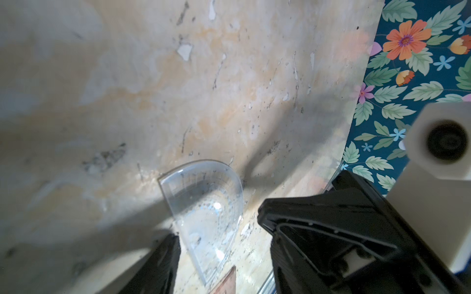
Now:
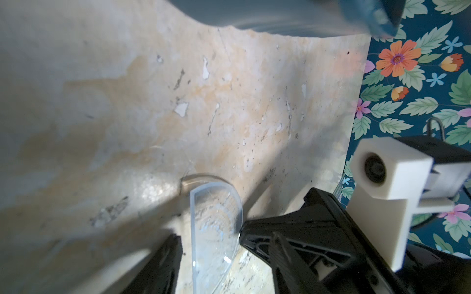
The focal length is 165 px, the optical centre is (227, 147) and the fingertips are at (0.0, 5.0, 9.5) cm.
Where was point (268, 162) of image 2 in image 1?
[272, 133]
